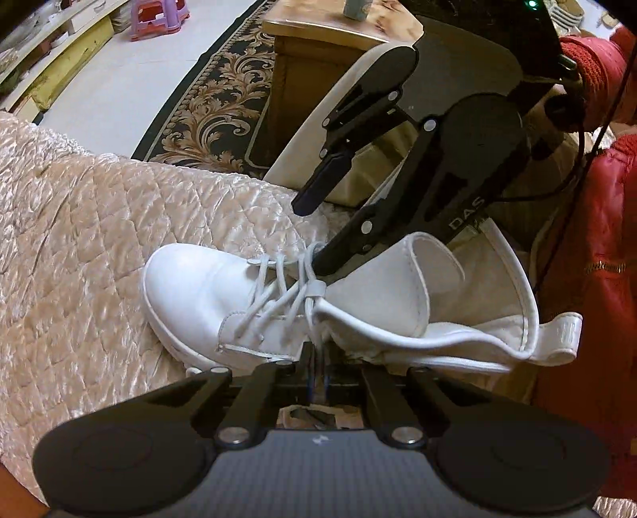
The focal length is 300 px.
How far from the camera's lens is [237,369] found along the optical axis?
0.215m

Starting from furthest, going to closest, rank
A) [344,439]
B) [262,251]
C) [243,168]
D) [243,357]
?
[243,168]
[262,251]
[243,357]
[344,439]

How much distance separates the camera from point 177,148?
0.804 m

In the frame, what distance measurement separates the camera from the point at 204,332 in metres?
0.213

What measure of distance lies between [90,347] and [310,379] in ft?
0.988

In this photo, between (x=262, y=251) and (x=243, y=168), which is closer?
(x=262, y=251)

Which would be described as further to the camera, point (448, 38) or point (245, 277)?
point (245, 277)

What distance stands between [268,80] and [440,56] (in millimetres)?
1103

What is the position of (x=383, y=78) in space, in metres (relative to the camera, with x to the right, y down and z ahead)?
(0.036, -0.115, 0.140)

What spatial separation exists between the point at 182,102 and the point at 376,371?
115.8 centimetres

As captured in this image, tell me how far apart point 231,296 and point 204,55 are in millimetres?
1341

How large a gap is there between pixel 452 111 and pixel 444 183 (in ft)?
0.111

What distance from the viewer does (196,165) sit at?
31.52 inches

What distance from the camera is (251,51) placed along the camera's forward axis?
1007 mm

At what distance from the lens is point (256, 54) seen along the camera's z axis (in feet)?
3.285

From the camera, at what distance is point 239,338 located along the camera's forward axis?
0.670 feet

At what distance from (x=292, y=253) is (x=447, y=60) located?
25.2cm

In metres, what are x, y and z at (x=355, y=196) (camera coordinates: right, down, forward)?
(0.040, -0.099, 0.349)

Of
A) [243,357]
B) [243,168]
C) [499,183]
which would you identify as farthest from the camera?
[243,168]

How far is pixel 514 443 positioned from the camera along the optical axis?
48 millimetres

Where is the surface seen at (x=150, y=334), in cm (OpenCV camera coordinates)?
(-18.0, 5.9, 26.9)

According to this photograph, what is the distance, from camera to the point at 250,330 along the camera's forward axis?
0.665ft
